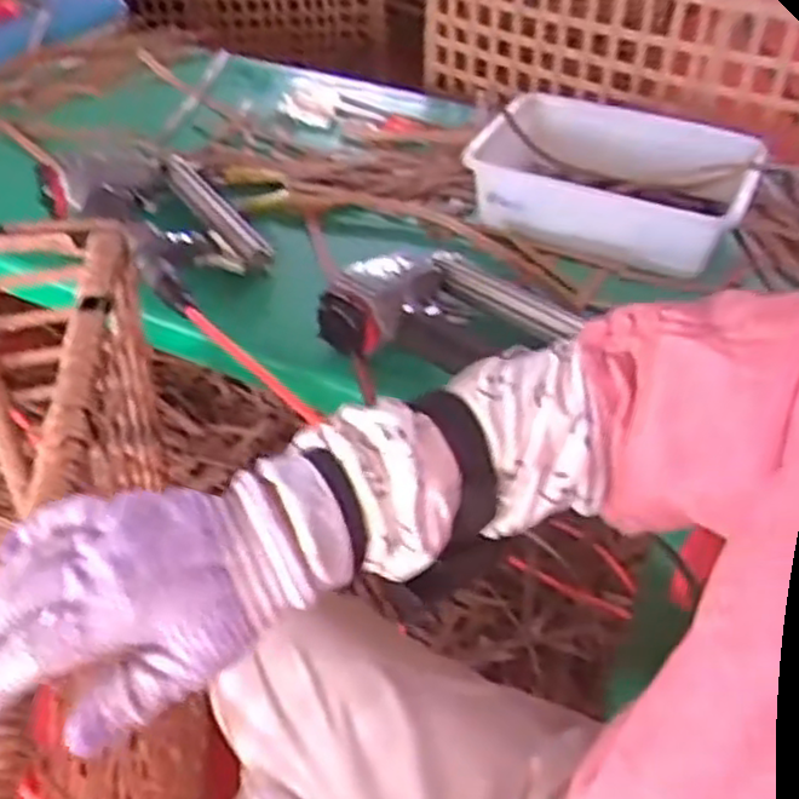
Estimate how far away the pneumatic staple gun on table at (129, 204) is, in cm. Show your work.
Edge pixels: (38, 168), (272, 261)
True size ≈ 25.0 cm
Size in pixels = √((272 - 38)² + (261 - 168)²) = 252 px
Focal length ≈ 850 px
Distance = focal length × true size / size in pixels = 850 × 25.0 / 252 = 84.3 cm
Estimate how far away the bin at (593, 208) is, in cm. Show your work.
Edge pixels: (466, 146), (746, 214)
True size ≈ 29.5 cm
Size in pixels = √((746 - 466)² + (214 - 146)²) = 288 px
Distance = focal length × true size / size in pixels = 850 × 29.5 / 288 = 87.1 cm
